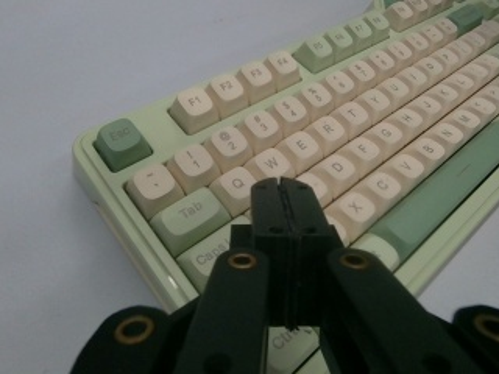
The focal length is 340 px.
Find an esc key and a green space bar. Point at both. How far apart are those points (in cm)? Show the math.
Esc key: at (120, 144), depth ≈ 14.0 cm
Green space bar: at (451, 183), depth ≈ 15.5 cm
Difference in the image plane ≈ 14.8 cm
Depth difference = 15.5 - 14.0 = 1.5 cm
Straight-line distance = √(difference in the image plane² + depth difference²) = √(14.8² + 1.5²) = 14.9 cm
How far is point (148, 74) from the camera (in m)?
0.226
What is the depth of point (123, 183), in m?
0.141
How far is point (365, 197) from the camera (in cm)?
14.5
